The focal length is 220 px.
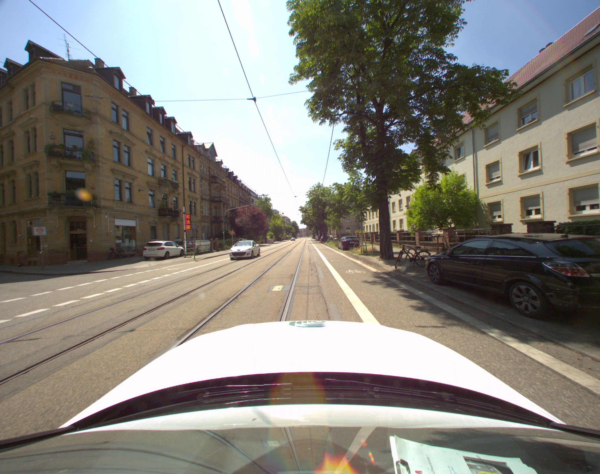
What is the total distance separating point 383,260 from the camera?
37.2 feet

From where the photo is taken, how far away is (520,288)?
4.03 meters

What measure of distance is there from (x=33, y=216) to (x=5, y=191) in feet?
22.2

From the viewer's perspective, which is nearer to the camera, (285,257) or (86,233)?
(285,257)

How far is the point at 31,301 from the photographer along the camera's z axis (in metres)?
5.86

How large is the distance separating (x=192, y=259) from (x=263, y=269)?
34.7 feet

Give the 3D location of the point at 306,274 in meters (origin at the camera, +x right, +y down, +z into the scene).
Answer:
(0.09, 1.46, 8.56)

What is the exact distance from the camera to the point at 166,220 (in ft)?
92.9

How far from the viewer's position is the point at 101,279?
366 inches

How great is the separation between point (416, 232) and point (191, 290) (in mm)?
16230

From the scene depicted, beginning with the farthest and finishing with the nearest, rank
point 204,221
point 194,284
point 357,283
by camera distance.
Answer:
point 204,221, point 194,284, point 357,283

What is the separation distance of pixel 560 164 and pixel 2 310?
2343 cm

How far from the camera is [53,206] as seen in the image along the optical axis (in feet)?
56.6

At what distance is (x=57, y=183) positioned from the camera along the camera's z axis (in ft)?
57.9

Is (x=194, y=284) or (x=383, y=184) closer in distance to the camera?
(x=194, y=284)

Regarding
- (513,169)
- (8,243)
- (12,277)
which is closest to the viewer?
(12,277)

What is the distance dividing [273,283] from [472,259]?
17.3ft

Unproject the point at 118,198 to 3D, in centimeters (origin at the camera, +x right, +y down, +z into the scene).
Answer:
(-1759, -351, 2131)

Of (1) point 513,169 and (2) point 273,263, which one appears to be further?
(1) point 513,169

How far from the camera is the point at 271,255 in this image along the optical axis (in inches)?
701

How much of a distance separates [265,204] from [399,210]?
40.6 metres

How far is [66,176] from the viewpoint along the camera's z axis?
59.2 feet

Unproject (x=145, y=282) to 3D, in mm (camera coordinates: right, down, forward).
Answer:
(-5779, 1666, 8175)
